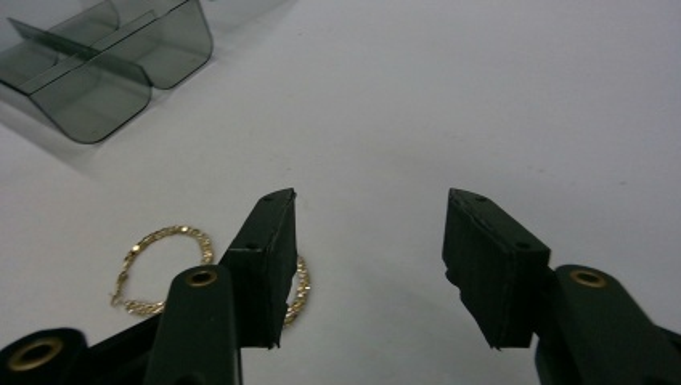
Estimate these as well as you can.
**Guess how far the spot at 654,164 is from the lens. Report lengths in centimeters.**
I'd say 17.1 centimeters.

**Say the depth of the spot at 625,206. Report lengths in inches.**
Roughly 6.3 inches.

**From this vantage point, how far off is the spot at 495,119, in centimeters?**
Around 20.1 centimeters.

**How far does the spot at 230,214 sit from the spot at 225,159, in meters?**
It comes to 0.040 meters.

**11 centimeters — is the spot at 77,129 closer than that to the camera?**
Nope.

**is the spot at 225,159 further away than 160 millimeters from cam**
Yep.

